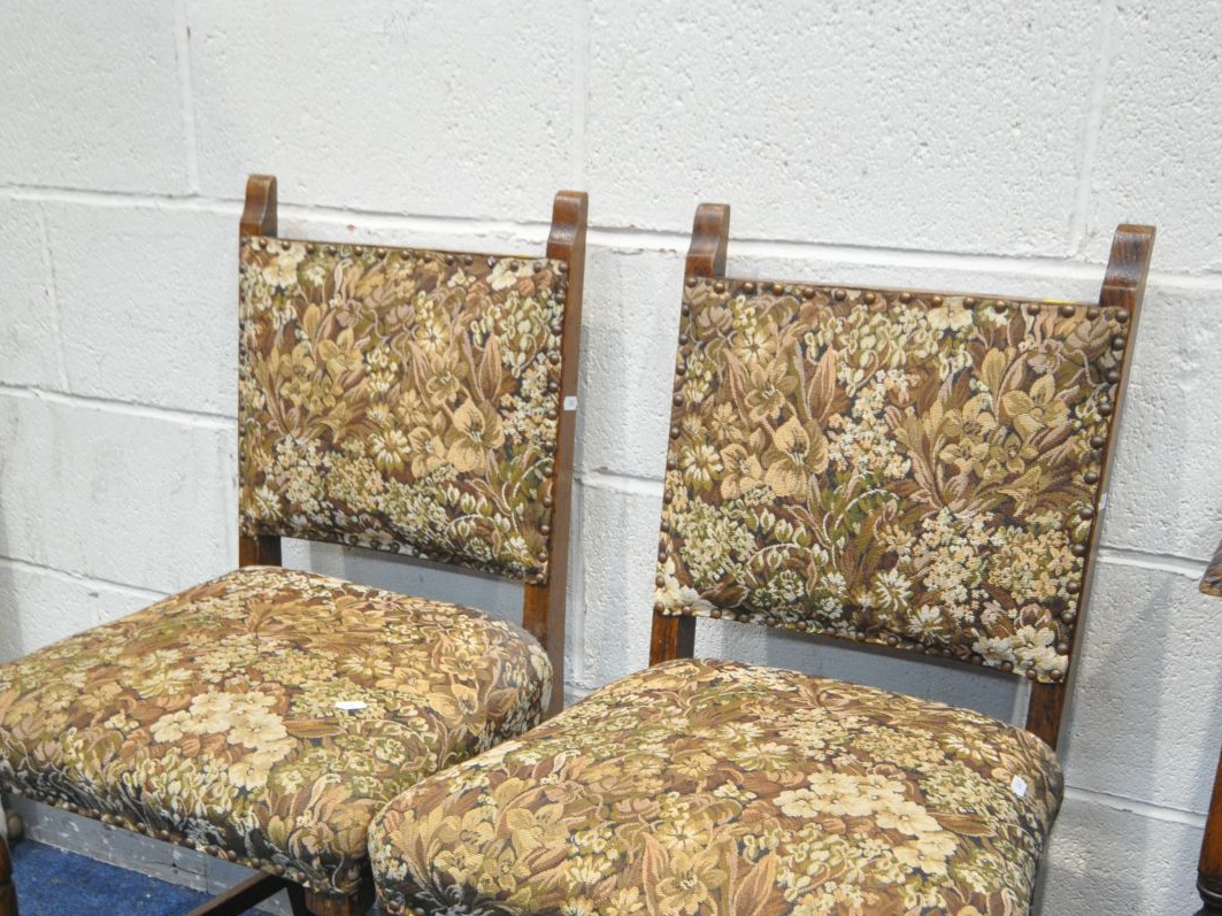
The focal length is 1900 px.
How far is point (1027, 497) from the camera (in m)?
1.570
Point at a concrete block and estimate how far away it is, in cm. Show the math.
Pixel: (845, 100)
Edge pixels: (592, 97), (1086, 105)
Size in pixels = sqrt((1086 - 592)^2 + (105 - 97)^2) = 494 px
Real size ≈ 43.2 cm
Depth = focal length * real size / size in pixels = 1900 * 43.2 / 494 = 166.2 cm
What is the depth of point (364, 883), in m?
1.554
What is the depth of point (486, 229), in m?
1.859
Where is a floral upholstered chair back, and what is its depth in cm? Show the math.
Pixel: (889, 464)
Edge pixels: (673, 447), (1100, 480)
Size in pixels = sqrt((1100 - 673)^2 + (480 - 447)^2) = 428 px
Real size ≈ 36.7 cm
Depth = focal length * real size / size in pixels = 1900 * 36.7 / 428 = 162.9 cm
